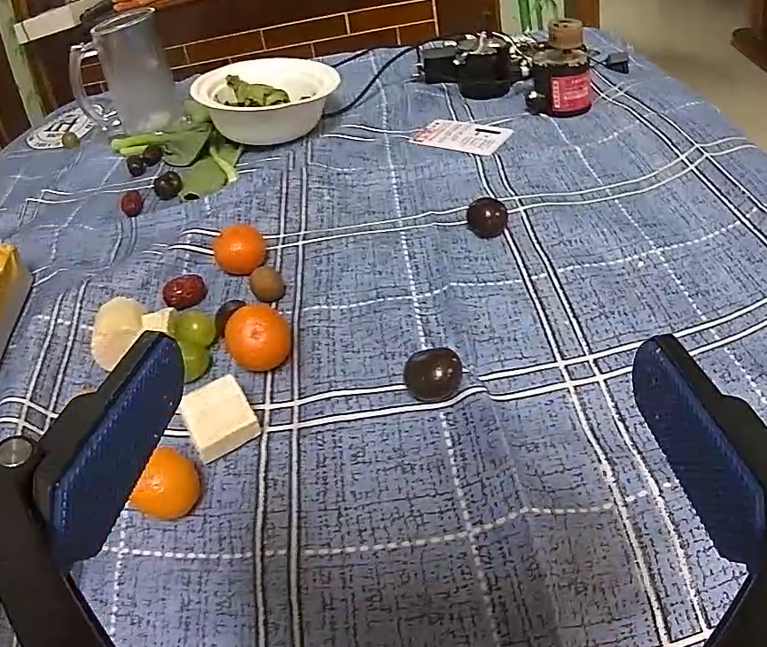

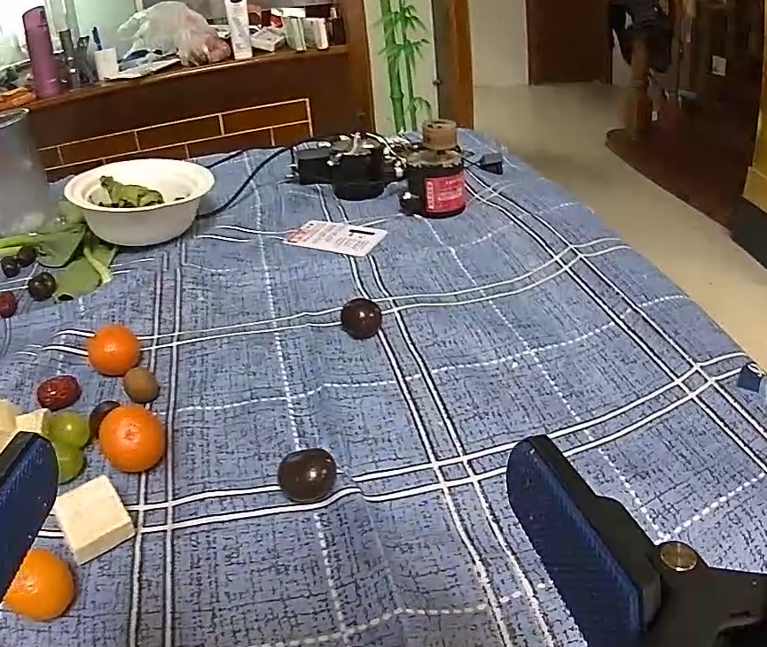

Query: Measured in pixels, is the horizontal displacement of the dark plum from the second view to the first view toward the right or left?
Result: right
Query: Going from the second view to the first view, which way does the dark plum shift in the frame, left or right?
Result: right
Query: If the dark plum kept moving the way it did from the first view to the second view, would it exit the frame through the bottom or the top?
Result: the bottom
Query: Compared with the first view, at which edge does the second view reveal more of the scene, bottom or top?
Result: top
